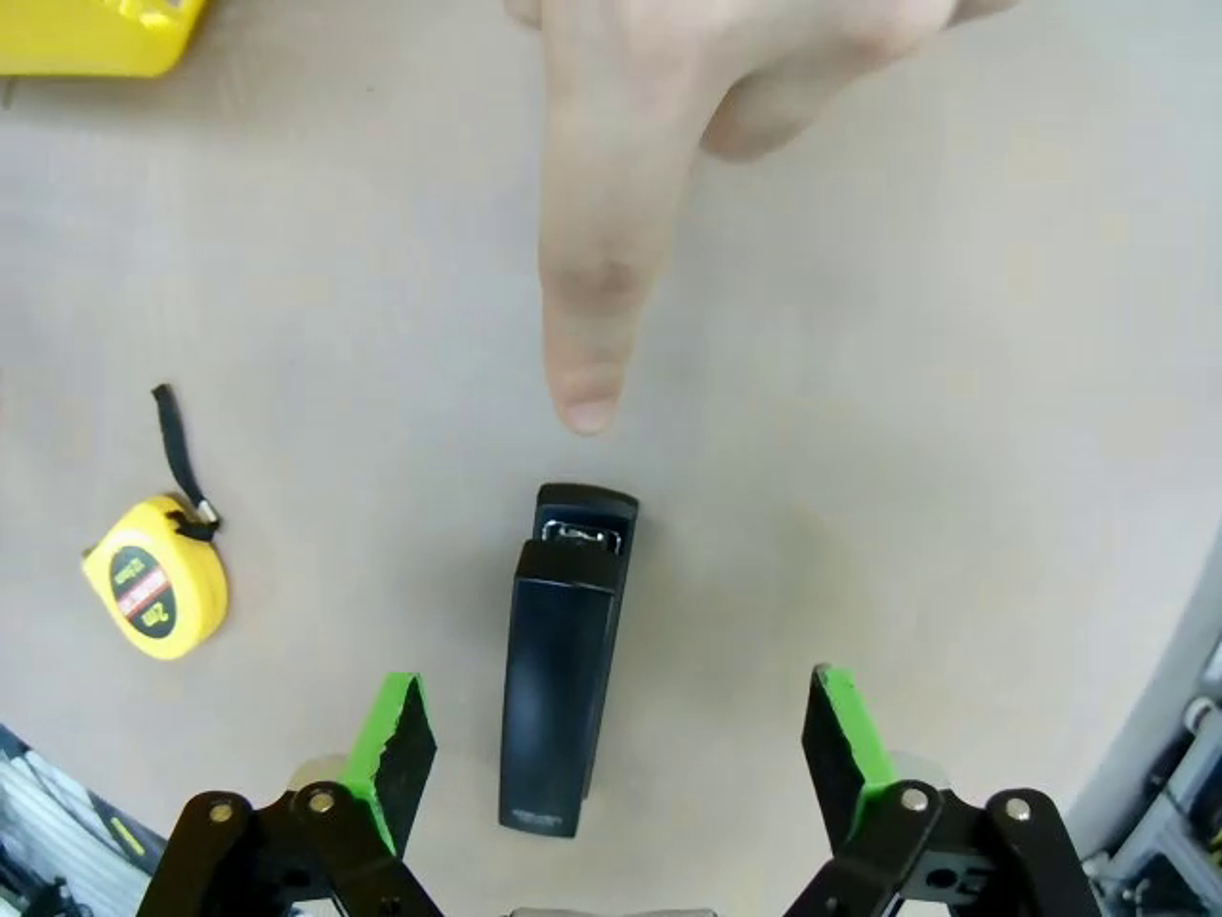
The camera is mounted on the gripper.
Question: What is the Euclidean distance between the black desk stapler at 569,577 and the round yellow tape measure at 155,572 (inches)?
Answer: 6.6 inches

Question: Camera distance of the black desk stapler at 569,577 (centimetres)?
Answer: 17.5 centimetres

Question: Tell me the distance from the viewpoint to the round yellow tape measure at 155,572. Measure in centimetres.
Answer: 22.0 centimetres

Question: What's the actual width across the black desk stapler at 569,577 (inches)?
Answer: 1.1 inches

